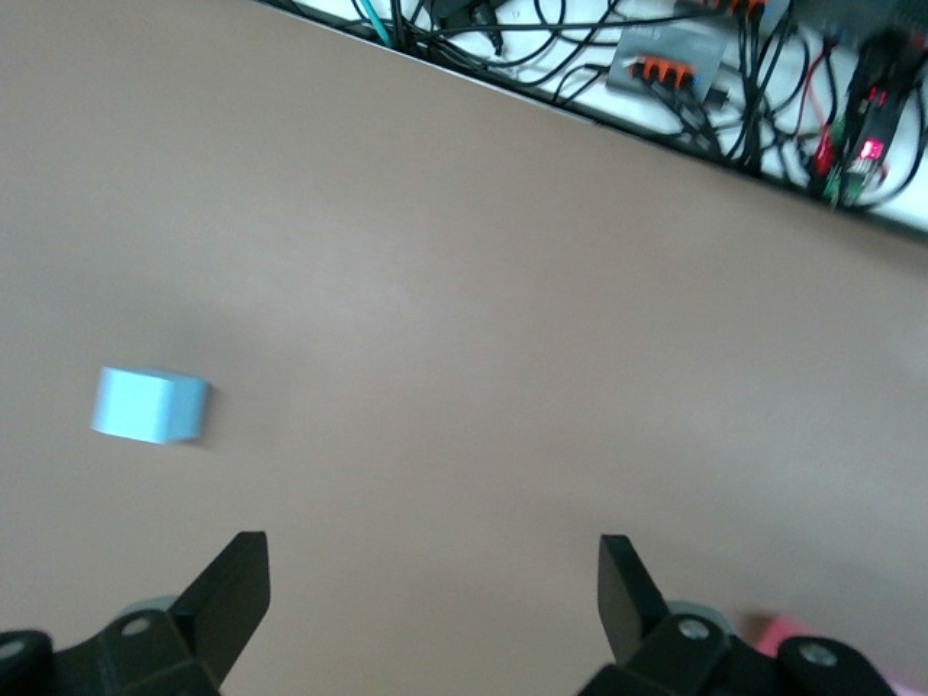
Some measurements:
Determine the axial distance between the fingertips and the light blue block at column 150, row 405. Tell me briefly.
34.4 cm along the approach axis.

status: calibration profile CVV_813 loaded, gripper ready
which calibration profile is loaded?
CVV_813

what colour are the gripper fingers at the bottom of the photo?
the gripper fingers are black.

Am I to the right of the light blue block at column 150, row 405, meaning I should slide left? Return a boolean.
True

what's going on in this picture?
a robot gripper is open above a plain beige surface with a small block on it, and there's a tangle of cables and electronics along the top right edge.

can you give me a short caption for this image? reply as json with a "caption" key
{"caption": "an open gripper over a beige surface, with a small block and a tray of wiring nearby"}

